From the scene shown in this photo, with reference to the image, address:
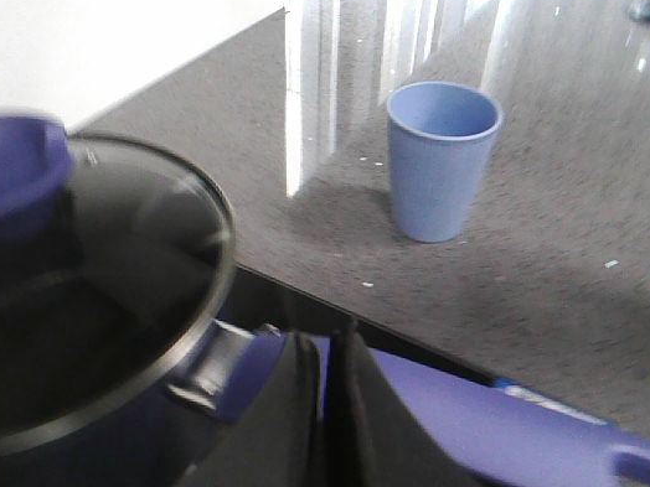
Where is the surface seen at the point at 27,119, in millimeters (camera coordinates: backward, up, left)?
(-244, 50, 119)

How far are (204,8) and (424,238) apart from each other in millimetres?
403

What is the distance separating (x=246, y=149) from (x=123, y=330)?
368 mm

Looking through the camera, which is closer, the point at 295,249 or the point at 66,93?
the point at 295,249

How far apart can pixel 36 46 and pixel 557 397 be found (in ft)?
1.597

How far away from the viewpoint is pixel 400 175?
0.452m

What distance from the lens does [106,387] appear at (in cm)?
21.7

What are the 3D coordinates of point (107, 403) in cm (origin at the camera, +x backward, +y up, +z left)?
(-20.9, -5.3, 7.2)

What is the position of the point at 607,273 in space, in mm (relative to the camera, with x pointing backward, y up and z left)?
(-466, -22, -212)

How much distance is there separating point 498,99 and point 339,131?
0.186m

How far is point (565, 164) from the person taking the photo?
1.867ft

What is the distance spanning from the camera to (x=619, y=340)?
419 mm

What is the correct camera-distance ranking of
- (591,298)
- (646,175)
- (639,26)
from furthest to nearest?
(639,26) > (646,175) > (591,298)

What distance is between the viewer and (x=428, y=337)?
1.374 feet

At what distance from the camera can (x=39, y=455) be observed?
0.687 feet

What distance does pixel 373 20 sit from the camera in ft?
2.634

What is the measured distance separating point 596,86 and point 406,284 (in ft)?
1.286

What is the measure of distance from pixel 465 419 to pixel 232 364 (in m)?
0.091

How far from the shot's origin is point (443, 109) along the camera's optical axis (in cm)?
47.0

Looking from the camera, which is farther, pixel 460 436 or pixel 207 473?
pixel 460 436

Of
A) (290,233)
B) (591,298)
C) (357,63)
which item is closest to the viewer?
(591,298)

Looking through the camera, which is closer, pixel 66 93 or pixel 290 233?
pixel 290 233

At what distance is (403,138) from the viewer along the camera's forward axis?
0.421 metres
